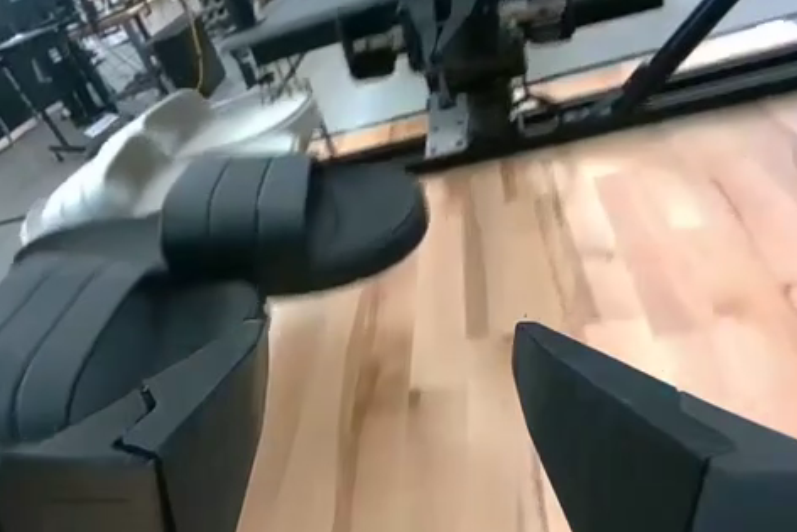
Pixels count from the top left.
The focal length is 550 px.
[INFO] the black slide at (x=294, y=225) vs the textured footbed at (x=365, y=198) closer to fingers: The black slide
[INFO] L/R of the wide strap at (x=233, y=210) w.r.t. gripper: Left
